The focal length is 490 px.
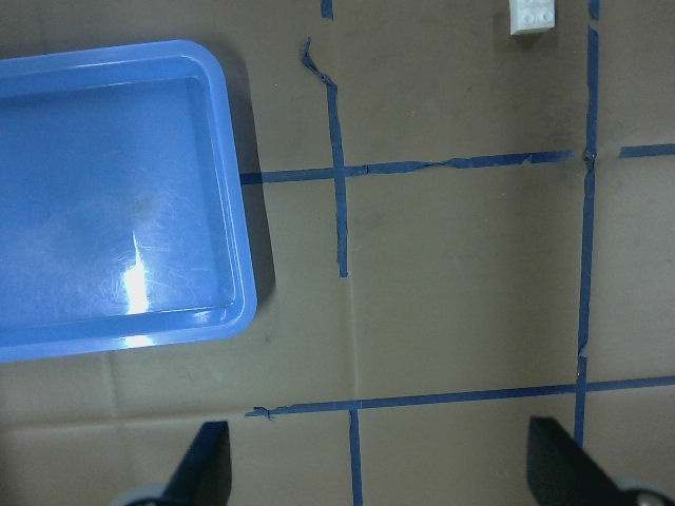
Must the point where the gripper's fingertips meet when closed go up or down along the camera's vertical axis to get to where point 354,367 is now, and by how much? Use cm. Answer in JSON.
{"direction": "down", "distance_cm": 5.9}

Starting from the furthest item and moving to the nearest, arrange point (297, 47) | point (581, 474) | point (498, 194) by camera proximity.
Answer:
point (498, 194) > point (297, 47) > point (581, 474)

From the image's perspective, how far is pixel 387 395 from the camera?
50.6 centimetres

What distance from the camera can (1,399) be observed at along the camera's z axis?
0.500m

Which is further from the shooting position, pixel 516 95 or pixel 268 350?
pixel 268 350

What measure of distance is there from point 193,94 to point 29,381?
1.096ft

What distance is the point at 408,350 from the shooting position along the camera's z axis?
0.496 metres

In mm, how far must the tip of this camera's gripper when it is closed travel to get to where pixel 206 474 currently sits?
60

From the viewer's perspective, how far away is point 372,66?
0.438 meters

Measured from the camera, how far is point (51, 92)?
1.429ft

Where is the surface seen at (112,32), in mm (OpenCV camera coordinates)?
(-200, -194, 429)

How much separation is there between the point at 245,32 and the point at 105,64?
0.120m

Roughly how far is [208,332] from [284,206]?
13.7 cm

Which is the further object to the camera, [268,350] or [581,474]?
[268,350]

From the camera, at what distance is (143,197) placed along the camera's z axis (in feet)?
1.504

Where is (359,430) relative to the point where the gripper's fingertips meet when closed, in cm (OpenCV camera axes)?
(0.9, 12.8, 35.3)

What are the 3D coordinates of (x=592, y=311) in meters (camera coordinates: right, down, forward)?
(0.253, 0.059, 0.491)

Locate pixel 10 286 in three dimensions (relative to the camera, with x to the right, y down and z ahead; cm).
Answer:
(-32.0, 3.2, 47.4)

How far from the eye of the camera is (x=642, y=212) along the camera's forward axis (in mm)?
471

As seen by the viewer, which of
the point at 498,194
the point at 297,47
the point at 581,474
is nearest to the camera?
the point at 581,474

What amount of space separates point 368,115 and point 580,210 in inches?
8.75

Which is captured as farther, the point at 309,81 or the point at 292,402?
the point at 292,402

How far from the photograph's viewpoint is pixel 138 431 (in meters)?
0.510

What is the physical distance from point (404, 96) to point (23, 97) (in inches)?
13.44

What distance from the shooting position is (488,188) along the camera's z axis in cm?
46.3

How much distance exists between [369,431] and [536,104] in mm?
361

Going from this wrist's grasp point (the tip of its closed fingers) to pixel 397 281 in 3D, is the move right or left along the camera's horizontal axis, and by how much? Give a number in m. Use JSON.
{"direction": "right", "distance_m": 0.044}
